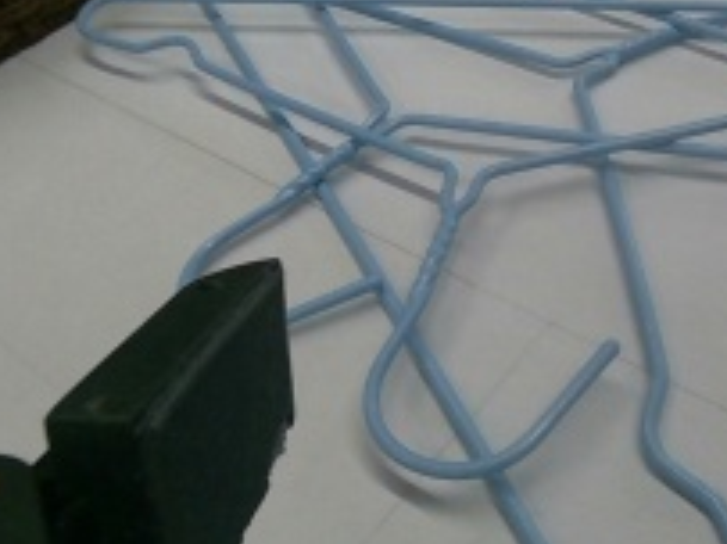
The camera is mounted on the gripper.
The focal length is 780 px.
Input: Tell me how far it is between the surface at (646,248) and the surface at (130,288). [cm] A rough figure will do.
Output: About 16 centimetres.
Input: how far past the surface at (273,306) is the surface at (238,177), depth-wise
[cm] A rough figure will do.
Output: About 19 centimetres.
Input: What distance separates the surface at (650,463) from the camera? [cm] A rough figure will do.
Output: About 17 centimetres.
